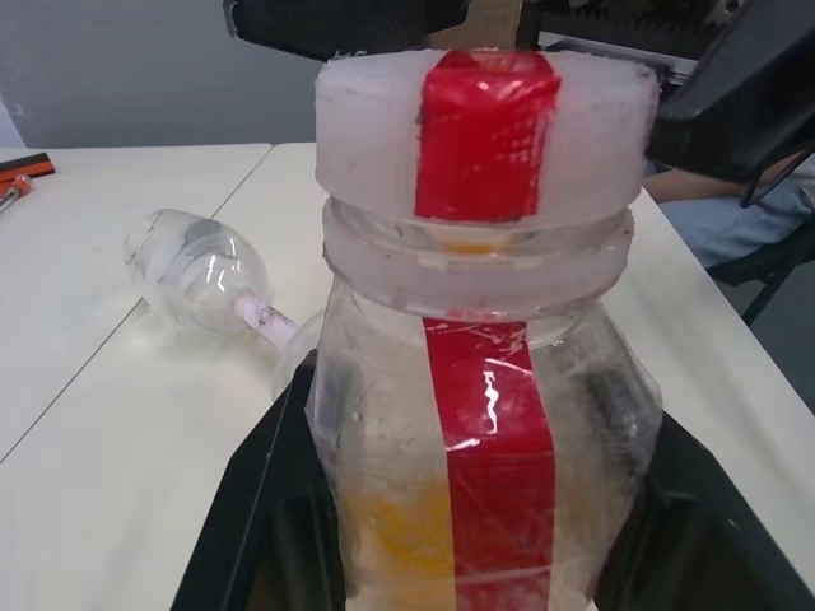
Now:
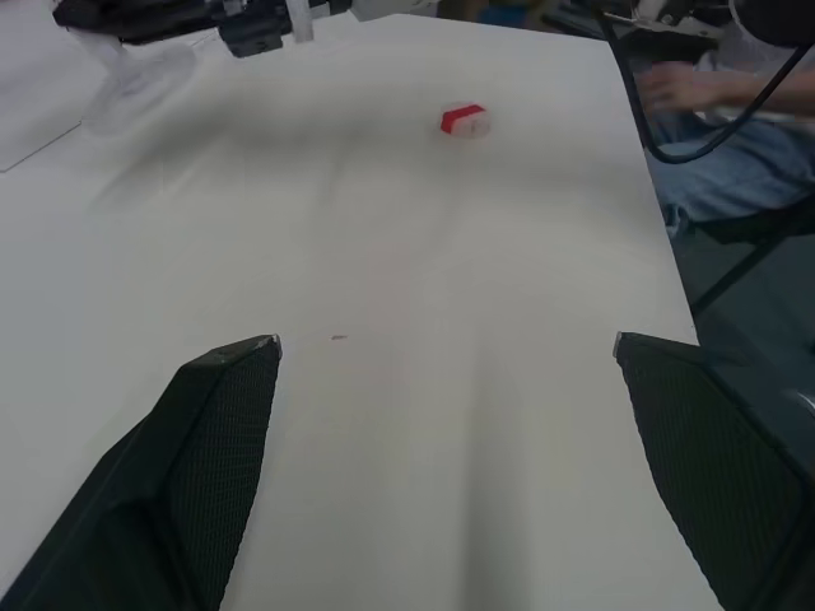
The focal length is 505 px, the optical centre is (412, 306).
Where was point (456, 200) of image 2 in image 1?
hidden
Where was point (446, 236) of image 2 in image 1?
hidden
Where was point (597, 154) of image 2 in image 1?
[644, 261]
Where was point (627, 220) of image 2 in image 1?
[707, 336]
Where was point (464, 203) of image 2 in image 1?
hidden
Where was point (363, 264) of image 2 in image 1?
hidden
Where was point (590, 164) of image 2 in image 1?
[642, 275]
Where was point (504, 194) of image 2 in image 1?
hidden
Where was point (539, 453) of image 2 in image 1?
out of view
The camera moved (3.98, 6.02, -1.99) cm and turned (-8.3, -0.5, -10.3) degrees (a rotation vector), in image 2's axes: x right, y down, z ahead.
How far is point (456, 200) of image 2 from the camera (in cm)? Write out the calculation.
Match in image 1: hidden, so can't triangulate
Depth by eye ≈ 31.1 cm
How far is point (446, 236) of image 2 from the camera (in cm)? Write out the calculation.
Match in image 1: hidden, so can't triangulate
Depth by eye ≈ 28.3 cm
